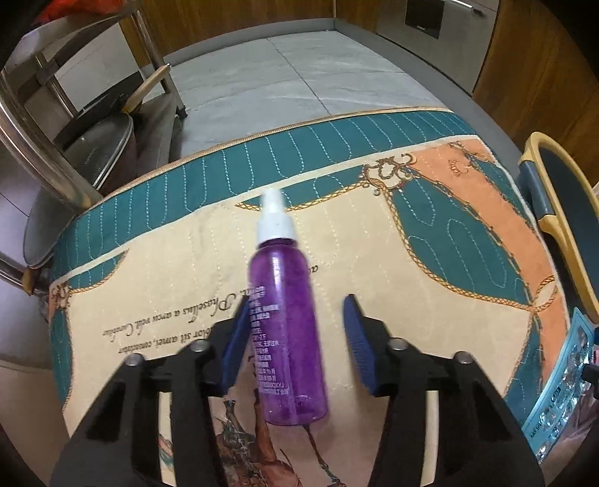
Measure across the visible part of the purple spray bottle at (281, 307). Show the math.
Real size ≈ 2.9 cm
Opposite edges: (249, 312), (314, 304)
Size in the image = sqrt((314 - 249)^2 + (312 - 304)^2) = 65 px
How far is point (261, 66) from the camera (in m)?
0.72
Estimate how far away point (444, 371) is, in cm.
6.4
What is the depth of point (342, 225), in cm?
14.2
